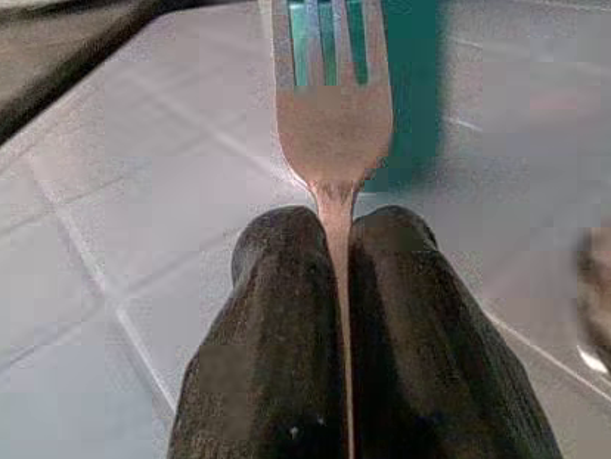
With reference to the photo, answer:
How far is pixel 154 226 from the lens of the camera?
10.91 inches

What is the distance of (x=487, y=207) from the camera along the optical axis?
25.0cm

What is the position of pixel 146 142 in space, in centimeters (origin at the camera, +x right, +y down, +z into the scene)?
(-9.8, -5.4, 36.7)

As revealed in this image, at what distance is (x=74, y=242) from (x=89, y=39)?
0.425 metres

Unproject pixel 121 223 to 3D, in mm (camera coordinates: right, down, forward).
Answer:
(-88, -3, 285)

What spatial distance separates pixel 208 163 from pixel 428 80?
0.141 meters

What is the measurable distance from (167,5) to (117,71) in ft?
1.201

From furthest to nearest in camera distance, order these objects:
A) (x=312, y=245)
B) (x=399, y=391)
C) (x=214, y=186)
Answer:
(x=214, y=186)
(x=312, y=245)
(x=399, y=391)

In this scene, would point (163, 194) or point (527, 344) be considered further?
point (163, 194)

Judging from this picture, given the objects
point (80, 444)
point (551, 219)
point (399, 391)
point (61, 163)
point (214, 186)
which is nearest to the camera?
point (399, 391)

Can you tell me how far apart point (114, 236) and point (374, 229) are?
0.210 metres

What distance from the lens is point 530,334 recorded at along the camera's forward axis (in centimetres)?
18.7

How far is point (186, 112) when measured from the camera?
1.310 feet

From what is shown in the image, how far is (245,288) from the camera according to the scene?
0.244ft

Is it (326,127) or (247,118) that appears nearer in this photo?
(326,127)

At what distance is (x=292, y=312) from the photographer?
6.8cm

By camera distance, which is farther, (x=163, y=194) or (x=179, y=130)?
(x=179, y=130)

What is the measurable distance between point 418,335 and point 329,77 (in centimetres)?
7.8

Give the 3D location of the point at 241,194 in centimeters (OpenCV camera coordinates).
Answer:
(-3.1, -1.7, 29.0)

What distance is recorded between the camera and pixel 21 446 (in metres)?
0.180

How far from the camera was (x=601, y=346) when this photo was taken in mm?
173

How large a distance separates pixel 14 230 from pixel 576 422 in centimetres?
26.2

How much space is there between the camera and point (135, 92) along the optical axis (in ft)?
1.507
